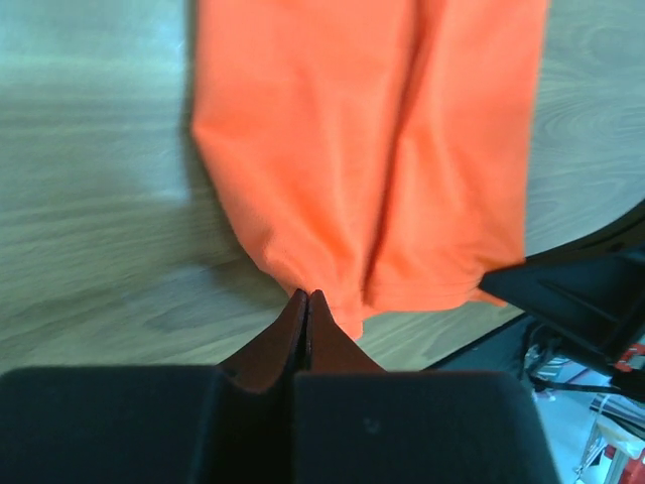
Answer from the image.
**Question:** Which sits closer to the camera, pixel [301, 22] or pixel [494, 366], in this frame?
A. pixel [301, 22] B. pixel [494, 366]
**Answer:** A

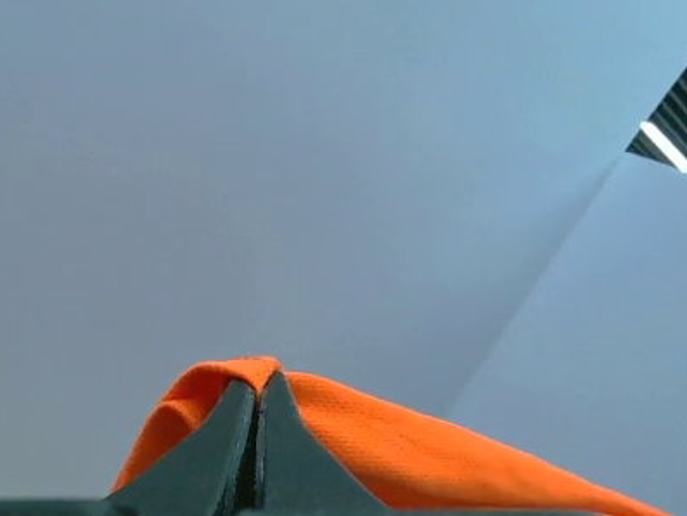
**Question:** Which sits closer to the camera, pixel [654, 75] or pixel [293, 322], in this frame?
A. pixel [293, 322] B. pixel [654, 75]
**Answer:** A

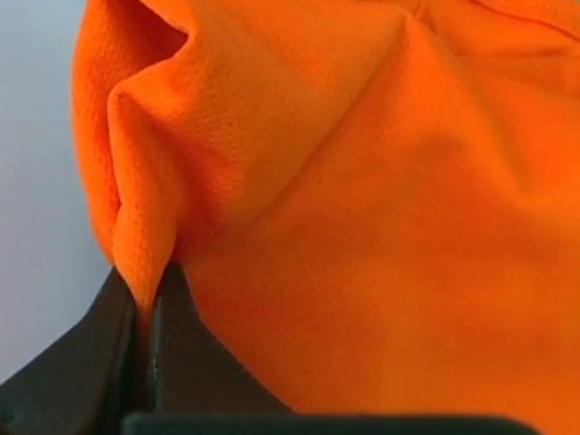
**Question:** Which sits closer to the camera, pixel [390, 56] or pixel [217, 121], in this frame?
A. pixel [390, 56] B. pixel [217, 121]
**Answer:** B

